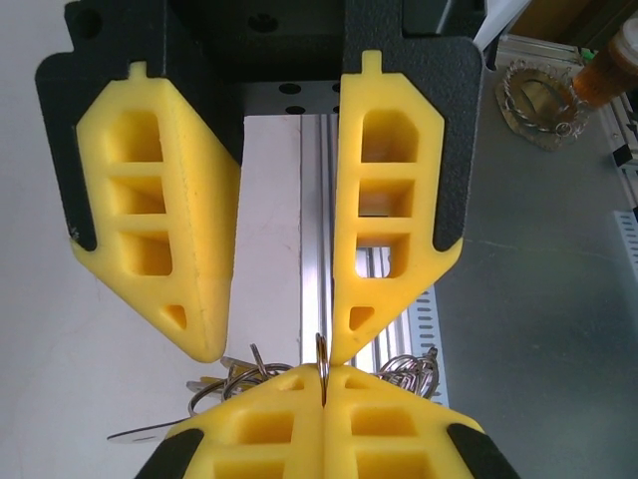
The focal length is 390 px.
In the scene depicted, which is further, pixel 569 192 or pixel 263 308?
pixel 569 192

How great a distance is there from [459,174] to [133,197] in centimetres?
6.8

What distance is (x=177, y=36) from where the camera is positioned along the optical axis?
8.1 centimetres

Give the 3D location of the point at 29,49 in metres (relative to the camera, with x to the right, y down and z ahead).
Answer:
(-0.382, -0.249, 0.511)

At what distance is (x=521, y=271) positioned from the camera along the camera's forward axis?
0.546 m

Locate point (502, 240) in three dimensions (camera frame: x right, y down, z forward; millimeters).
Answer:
(262, 3, 559)

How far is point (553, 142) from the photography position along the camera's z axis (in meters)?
0.651

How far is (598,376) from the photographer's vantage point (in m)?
0.510

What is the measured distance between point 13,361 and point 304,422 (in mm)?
438

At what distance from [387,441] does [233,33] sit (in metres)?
0.090

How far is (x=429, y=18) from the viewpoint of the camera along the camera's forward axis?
70 mm

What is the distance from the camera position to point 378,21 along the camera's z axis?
0.070 metres

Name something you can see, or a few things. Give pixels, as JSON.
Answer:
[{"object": "keyring", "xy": [321, 351]}]

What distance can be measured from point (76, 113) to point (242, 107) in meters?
0.058

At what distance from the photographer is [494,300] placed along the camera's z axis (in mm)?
519

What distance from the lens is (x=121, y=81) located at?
75 millimetres

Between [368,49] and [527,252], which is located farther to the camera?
[527,252]

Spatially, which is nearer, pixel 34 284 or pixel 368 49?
pixel 368 49
